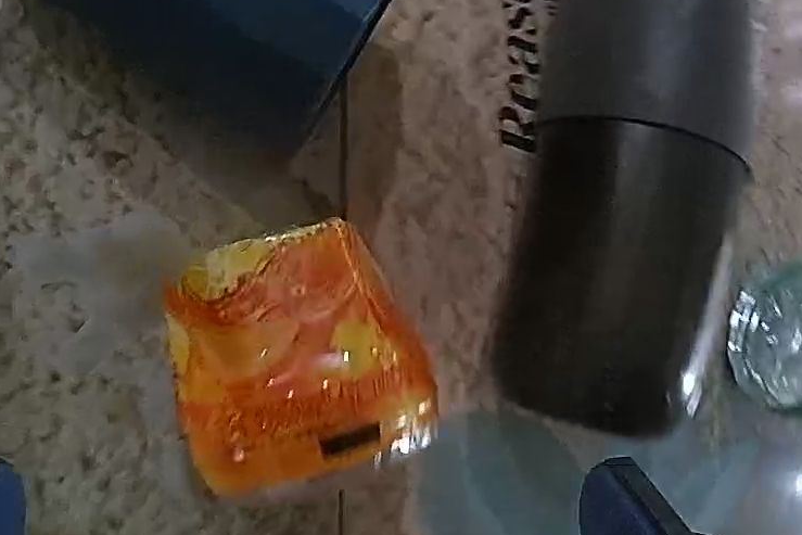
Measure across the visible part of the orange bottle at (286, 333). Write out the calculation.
Real size ≈ 6.7 cm
Opposite edges: (258, 238), (328, 473)
Apparent size = √((328 − 258)² + (473 − 238)²) = 245 px
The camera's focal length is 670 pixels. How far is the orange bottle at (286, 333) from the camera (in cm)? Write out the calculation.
Depth = focal length × real size / apparent size = 670 × 6.7 / 245 = 18.3 cm
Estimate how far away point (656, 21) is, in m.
0.191
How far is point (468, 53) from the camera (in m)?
0.268
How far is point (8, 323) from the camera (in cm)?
22.6
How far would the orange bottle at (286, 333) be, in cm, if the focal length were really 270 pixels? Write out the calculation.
Depth = focal length × real size / apparent size = 270 × 6.7 / 245 = 7.4 cm
